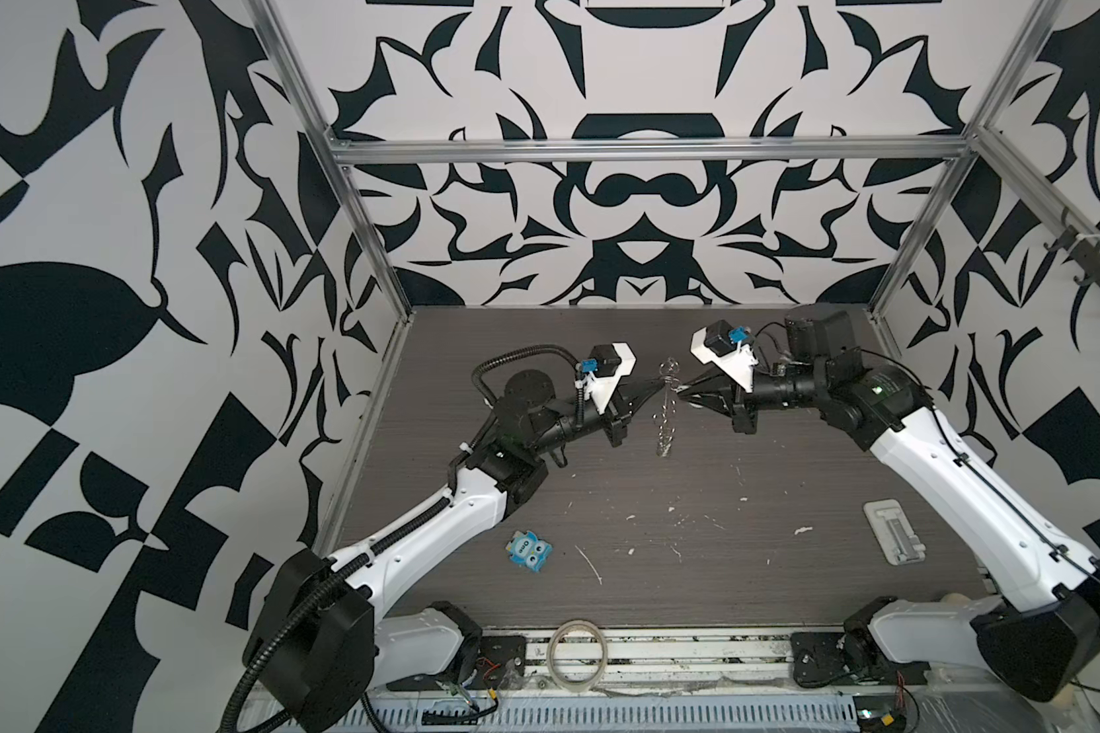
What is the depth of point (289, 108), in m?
0.859
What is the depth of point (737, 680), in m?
0.743
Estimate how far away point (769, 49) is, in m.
0.831
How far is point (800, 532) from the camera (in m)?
0.885
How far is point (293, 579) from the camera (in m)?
0.423
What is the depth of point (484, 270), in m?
1.183
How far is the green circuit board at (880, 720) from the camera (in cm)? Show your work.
Opposite edges: (856, 720), (905, 720)
Physical size ~ 6.8 cm
Size in the image = 905 - 856 = 49 px
Focal length ~ 500 px
Depth = focal length * physical size / size in the image = 500 * 6.8 / 49 = 69.4 cm
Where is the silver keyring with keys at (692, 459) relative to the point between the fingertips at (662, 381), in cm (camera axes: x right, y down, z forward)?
8.1, 16.3, 27.6
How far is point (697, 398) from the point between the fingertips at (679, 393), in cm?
2.5
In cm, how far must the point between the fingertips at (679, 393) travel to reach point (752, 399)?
10.7
